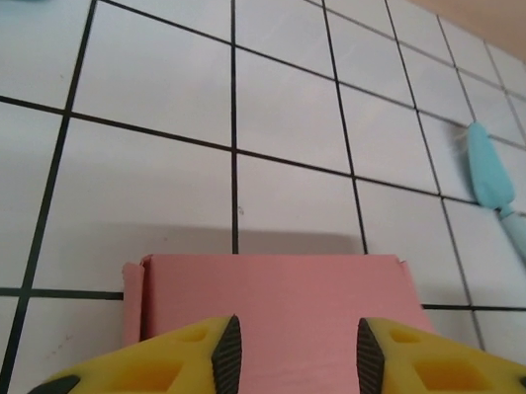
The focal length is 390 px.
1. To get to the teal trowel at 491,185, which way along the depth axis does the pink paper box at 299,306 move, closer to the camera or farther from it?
farther
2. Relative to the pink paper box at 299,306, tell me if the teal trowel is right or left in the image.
right
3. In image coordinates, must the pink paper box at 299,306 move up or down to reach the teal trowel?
up
